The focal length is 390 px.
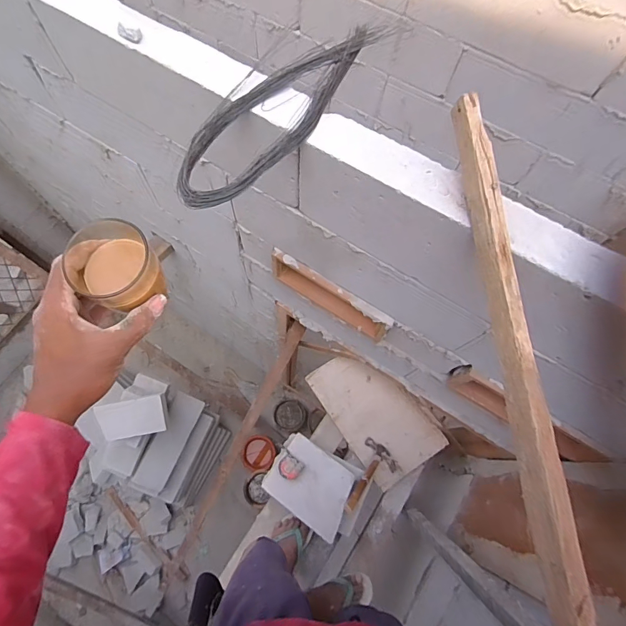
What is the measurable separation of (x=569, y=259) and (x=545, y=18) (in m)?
0.944

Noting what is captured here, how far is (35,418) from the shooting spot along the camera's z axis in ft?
0.998

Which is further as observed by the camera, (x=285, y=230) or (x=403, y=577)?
(x=403, y=577)

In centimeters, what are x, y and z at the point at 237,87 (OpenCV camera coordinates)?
(-12.2, -35.6, 60.6)

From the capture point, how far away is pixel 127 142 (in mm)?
973

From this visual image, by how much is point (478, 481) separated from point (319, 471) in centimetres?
48.5

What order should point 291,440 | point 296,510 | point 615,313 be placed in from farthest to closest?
point 291,440 > point 296,510 > point 615,313

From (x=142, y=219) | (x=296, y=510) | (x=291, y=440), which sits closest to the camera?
(x=296, y=510)

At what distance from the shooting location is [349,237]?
0.744 metres

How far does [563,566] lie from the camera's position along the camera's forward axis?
0.472 m

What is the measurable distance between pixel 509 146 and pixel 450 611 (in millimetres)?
1472

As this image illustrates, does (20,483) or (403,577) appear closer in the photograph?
(20,483)

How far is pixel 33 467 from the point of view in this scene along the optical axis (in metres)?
0.296

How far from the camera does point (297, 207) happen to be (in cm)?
76.5

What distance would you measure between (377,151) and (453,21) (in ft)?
3.094

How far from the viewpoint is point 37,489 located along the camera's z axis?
0.974 feet

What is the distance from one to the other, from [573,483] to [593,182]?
1016 millimetres

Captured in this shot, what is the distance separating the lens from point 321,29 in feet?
4.681

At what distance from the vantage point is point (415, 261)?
2.290 feet

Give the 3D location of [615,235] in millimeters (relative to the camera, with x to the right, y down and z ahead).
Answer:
(1072, -281, 1489)

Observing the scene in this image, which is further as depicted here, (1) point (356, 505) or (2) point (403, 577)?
(2) point (403, 577)

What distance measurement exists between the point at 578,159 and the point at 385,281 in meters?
1.017

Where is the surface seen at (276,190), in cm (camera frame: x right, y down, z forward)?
(-7.5, -23.7, 75.2)
